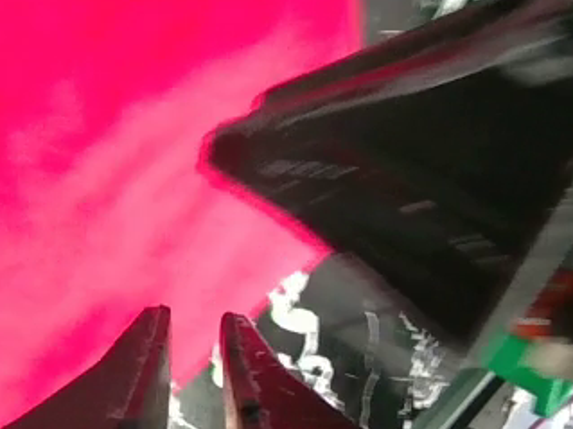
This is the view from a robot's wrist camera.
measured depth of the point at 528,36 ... 5 inches
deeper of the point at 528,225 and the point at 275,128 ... The point at 275,128
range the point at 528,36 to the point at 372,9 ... 7 inches
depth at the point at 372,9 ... 12 inches
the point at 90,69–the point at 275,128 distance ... 2 inches
